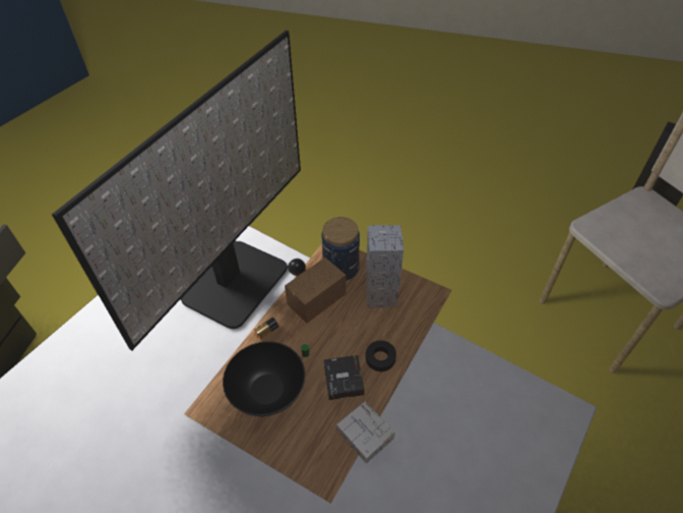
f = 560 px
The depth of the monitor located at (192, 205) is 1.05m.
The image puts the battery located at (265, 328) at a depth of 1.21m.
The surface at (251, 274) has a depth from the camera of 1.33m.
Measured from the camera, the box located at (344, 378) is 1.13m away.
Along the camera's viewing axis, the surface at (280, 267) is 1.34m out.
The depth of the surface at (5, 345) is 2.09m.
